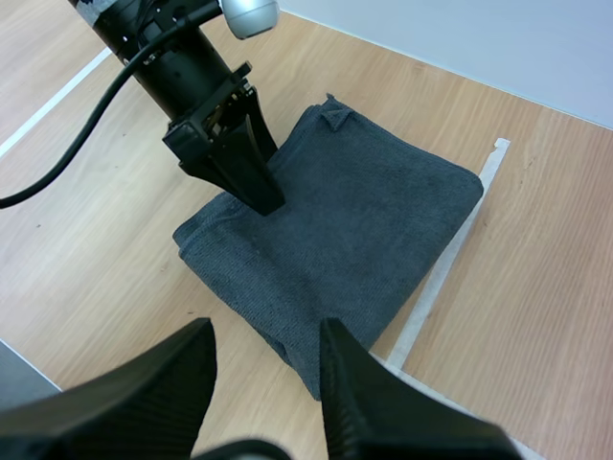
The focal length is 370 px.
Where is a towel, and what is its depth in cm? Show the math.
Pixel: (375, 208)
Endpoints: (244, 317), (419, 149)
Apparent size = sqrt((419 - 244)^2 + (317 - 149)^2) = 243 px
True size: about 20.2 cm
Depth = focal length * true size / apparent size = 370 * 20.2 / 243 = 30.8 cm
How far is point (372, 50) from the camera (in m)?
0.41
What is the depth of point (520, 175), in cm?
33.7
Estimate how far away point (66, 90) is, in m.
0.42
